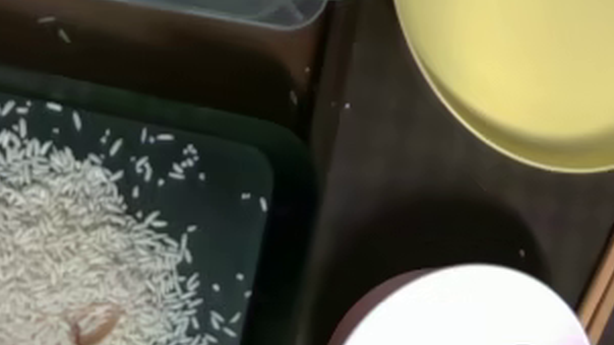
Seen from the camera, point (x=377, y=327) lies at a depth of 28.9 cm.
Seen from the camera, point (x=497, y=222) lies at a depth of 30.2 cm.
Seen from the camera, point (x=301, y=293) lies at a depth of 24.6 cm.
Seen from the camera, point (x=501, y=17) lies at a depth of 29.5 cm.
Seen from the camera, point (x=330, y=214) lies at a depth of 28.4 cm.
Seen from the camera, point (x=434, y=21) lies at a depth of 28.6 cm.
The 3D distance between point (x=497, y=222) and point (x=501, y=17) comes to 9.5 cm.
